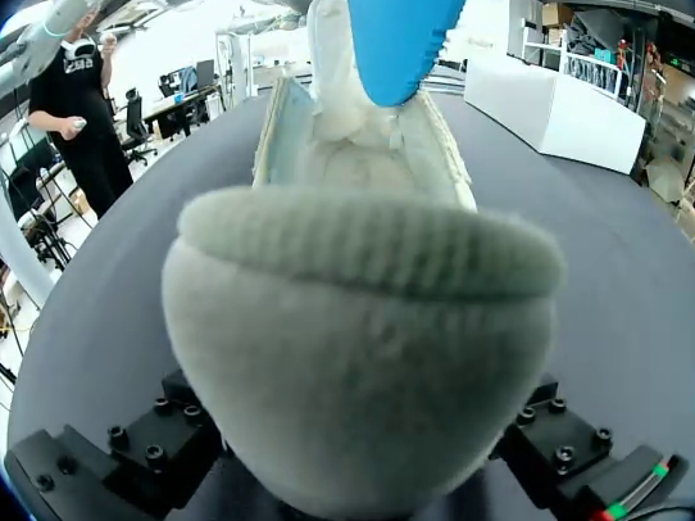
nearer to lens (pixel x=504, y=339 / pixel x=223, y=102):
pixel x=504, y=339
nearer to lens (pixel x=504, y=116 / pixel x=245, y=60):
pixel x=504, y=116
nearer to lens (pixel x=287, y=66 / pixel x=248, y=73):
pixel x=248, y=73
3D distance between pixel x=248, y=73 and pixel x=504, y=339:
2.27 metres
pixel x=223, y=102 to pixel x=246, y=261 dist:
2.25 metres
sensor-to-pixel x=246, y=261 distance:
0.04 metres
